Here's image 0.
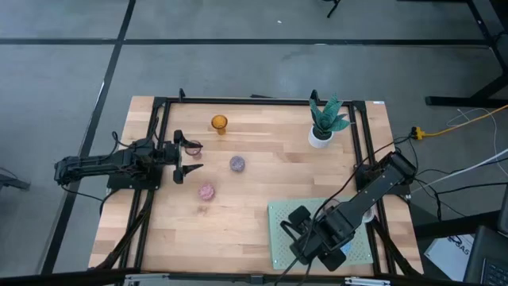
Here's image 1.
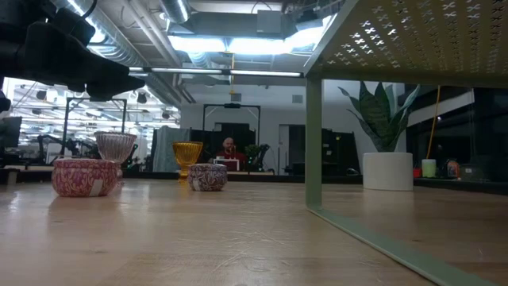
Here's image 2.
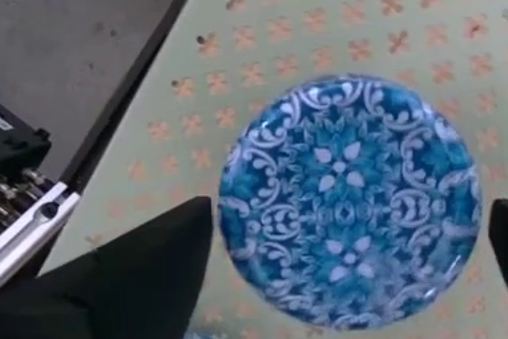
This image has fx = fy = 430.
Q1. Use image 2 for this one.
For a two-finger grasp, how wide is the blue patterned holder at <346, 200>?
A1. 5.7 centimeters.

